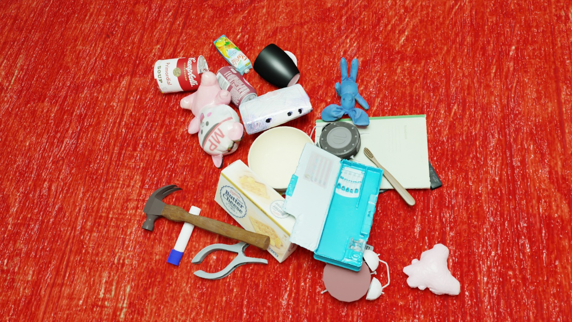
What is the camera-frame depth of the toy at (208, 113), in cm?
98.6
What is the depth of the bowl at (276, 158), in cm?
92.0
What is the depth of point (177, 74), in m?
1.02
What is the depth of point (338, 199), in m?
0.79
